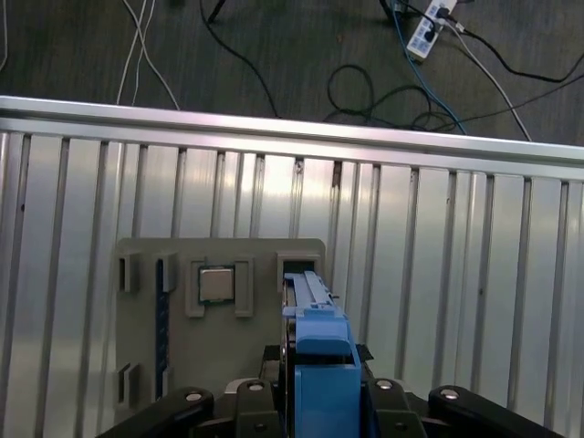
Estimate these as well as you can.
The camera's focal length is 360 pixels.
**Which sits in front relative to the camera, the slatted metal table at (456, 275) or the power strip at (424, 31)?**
The slatted metal table.

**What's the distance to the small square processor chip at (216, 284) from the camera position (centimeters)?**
Around 35.0 cm.

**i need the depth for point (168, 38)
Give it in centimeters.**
Around 121.5 cm.

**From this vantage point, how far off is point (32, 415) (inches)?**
Around 14.3 in.

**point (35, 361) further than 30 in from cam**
No.

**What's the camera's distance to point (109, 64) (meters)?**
Around 1.214 m.

